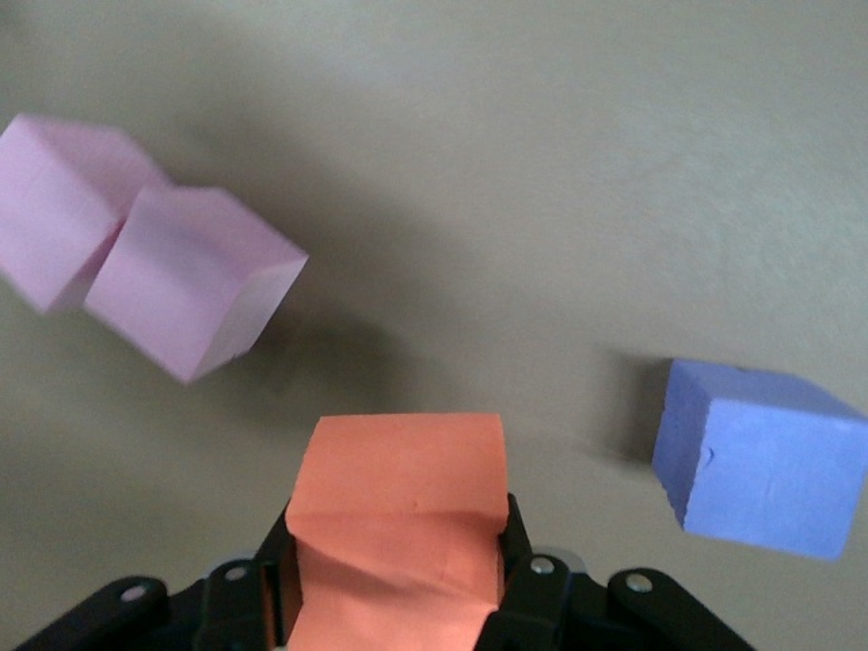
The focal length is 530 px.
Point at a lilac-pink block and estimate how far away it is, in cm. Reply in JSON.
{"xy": [197, 274], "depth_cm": 21.6}
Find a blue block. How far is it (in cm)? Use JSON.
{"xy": [761, 455], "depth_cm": 20.0}
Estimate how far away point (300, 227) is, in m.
0.269
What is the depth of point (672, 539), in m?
0.274
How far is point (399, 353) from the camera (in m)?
0.276
